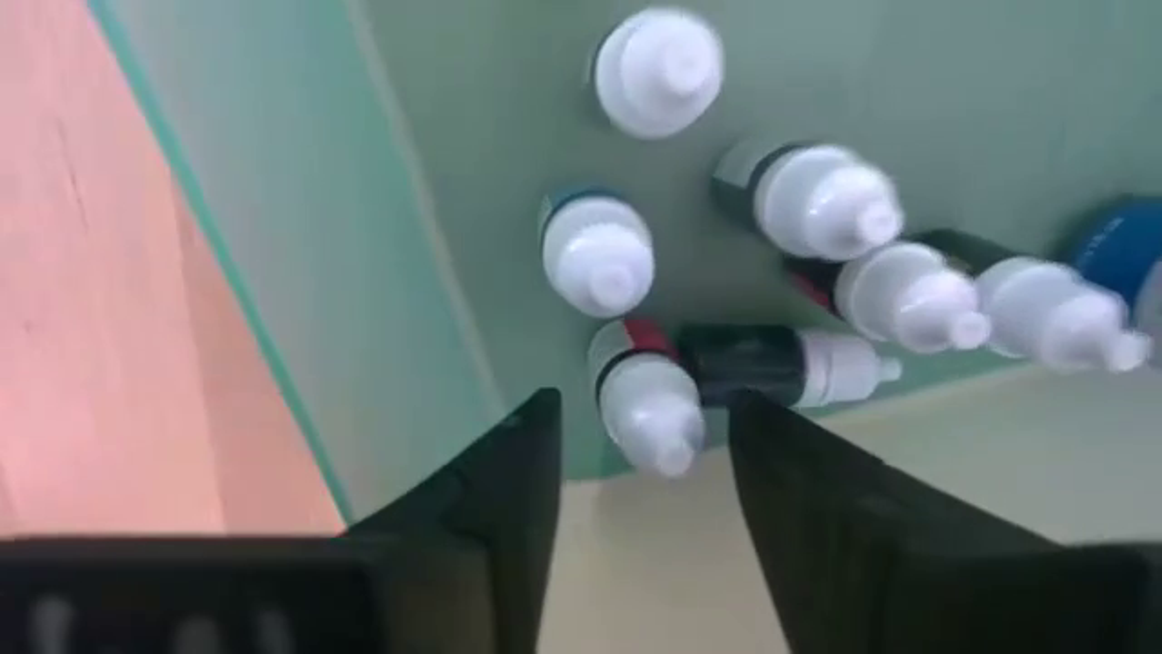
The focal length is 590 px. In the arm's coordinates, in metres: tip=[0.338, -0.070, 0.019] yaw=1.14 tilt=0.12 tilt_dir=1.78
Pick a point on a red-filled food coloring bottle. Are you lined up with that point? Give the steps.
Red-filled food coloring bottle: at (647, 400)
Where the gripper would land: (634, 425)
Gap right in the picture ~ 0.000 m
Gap up in the picture ~ 0.009 m
Picture right, in the arm's axes = (cos(yaw), sin(yaw)) = (cos(1.14), sin(1.14)) = (0.418, 0.909)
Picture up, in the arm's axes = (-sin(yaw), cos(yaw)) = (-0.909, 0.418)
Move = gap right * picture right + gap up * picture up = 0.000 * (0.418, 0.909) + 0.009 * (-0.909, 0.418) = (-0.008, 0.004) m
Target = tip + move = (0.338, -0.070) + (-0.008, 0.004) = (0.330, -0.066) m
Length of the move = sqrt((-0.008)**2 + 0.004**2) = 0.009 m
Lined up (within 0.02 m)? 0.009 < 0.02, so yes
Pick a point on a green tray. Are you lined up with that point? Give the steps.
Green tray: at (418, 273)
Where the gripper would land: (634, 425)
Gap right in the picture ~ -0.043 m
Gap up in the picture ~ 0.023 m
Picture right, in the arm's axes = (cos(yaw), sin(yaw)) = (cos(1.14), sin(1.14)) = (0.418, 0.909)
Picture up, in the arm's axes = (-sin(yaw), cos(yaw)) = (-0.909, 0.418)
Move = gap right * picture right + gap up * picture up = -0.043 * (0.418, 0.909) + 0.023 * (-0.909, 0.418) = (-0.039, -0.029) m
Target = tip + move = (0.338, -0.070) + (-0.039, -0.029) = (0.299, -0.099) m
Length of the move = sqrt((-0.039)**2 + (-0.029)**2) = 0.049 m
Lined up (within 0.02 m)? 0.049 >= 0.02, so no
